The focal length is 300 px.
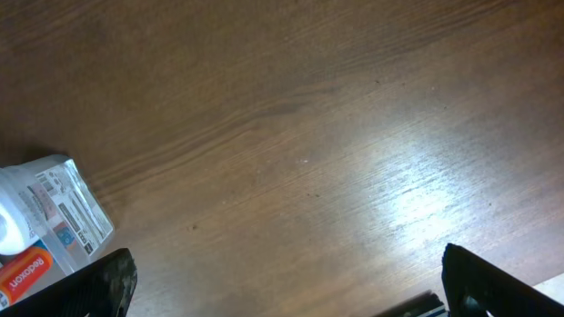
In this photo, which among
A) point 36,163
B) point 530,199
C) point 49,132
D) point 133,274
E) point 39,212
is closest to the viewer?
point 133,274

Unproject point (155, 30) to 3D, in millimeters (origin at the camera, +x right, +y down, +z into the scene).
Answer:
(-128, -130, 294)

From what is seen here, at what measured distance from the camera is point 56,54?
0.29 m

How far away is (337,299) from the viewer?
1.313 ft

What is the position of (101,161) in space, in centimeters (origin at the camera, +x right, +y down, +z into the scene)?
(-20.1, 0.3, 32.3)

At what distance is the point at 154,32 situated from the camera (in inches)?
11.57

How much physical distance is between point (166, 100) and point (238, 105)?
7.7 centimetres

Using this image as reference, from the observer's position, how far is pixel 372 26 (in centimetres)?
31.0

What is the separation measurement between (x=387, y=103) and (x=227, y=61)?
0.18m

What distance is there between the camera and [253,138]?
33.1 cm

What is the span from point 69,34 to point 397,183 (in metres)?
0.39

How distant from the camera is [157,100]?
12.26 inches

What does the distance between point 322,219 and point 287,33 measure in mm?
219

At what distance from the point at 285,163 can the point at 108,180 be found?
0.661ft

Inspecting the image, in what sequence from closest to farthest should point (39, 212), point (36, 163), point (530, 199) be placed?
point (39, 212) → point (36, 163) → point (530, 199)

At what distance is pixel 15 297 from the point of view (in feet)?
0.79

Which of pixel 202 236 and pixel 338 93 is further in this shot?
pixel 202 236

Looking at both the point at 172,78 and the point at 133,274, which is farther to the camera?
the point at 172,78

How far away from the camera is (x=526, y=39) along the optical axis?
0.33m

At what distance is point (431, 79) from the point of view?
330mm

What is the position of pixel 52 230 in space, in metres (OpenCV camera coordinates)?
(-0.197, 0.062, 0.249)

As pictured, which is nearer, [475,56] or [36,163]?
[36,163]

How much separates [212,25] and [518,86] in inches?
13.82
